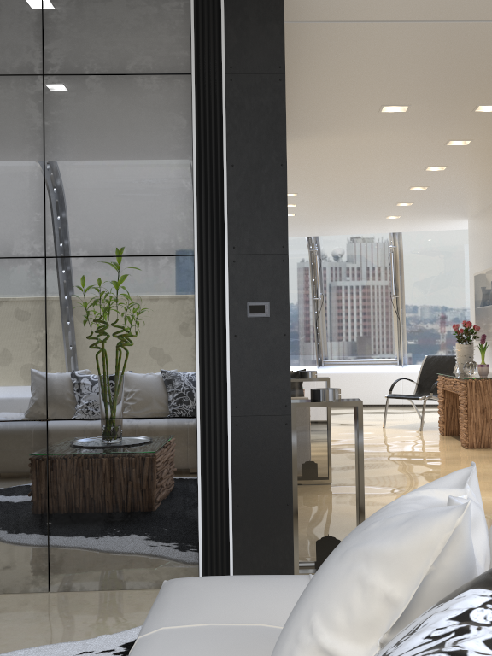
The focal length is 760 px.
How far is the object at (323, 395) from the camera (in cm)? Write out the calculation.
Opposite edges: (310, 395), (340, 394)
Physical size: about 15.2 cm
Size in pixels = sqrt((340 - 310)^2 + (395 - 394)^2) = 30 px
Distance from the camera = focal length * physical size / size in pixels = 760 * 15.2 / 30 = 385.1 cm
